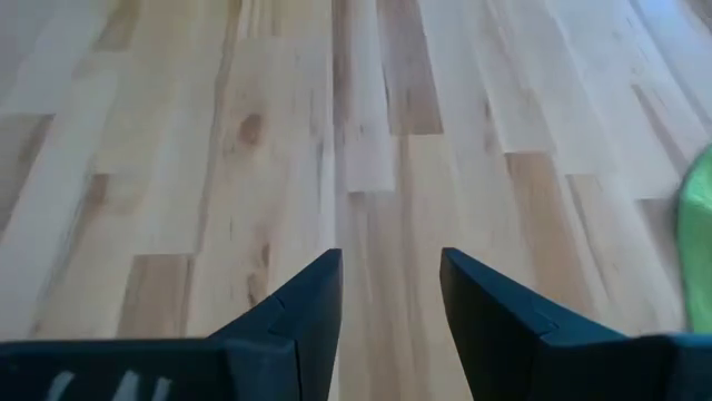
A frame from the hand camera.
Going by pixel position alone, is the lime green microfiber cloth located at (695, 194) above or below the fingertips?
Above

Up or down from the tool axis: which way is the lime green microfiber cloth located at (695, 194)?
Down

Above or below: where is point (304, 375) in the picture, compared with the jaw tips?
Below

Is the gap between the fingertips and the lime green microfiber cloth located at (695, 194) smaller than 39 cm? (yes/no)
Yes

